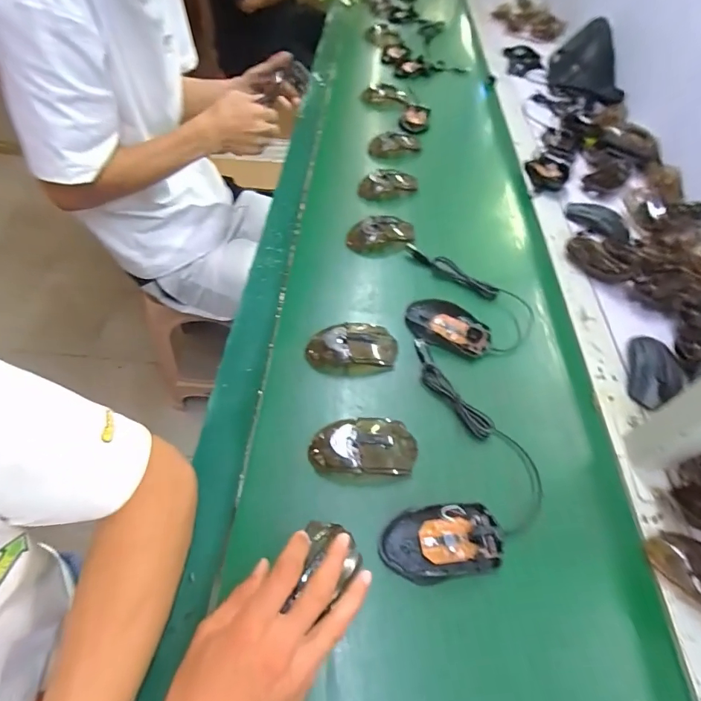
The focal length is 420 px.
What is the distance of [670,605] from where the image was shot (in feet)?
1.27

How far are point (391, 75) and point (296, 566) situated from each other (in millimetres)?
1171

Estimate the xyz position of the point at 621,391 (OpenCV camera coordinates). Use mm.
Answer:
(338, 51, 526)

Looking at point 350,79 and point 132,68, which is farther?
point 350,79

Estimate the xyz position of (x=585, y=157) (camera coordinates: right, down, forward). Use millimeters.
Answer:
(482, -396, 865)

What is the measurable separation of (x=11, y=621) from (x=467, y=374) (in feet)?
1.61

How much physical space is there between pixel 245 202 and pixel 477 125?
62.9cm

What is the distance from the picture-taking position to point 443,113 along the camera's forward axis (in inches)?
43.65

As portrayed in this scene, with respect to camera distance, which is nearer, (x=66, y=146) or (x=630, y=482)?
(x=630, y=482)

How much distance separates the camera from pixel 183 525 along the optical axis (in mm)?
342

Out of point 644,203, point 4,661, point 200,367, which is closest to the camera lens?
point 4,661

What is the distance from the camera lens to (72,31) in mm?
518

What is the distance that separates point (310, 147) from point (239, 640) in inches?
31.02

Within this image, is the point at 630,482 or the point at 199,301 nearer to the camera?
the point at 630,482

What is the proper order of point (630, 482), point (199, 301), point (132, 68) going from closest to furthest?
1. point (630, 482)
2. point (132, 68)
3. point (199, 301)

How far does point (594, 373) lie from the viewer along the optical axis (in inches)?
21.44

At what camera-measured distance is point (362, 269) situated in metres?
0.62

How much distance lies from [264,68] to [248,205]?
295 millimetres

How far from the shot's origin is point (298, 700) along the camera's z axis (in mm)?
300

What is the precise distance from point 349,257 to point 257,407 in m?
0.28

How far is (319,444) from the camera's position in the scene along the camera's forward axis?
0.44 meters

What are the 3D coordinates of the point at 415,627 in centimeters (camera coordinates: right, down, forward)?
(8.6, 36.8, 55.9)

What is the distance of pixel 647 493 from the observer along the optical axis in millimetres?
447
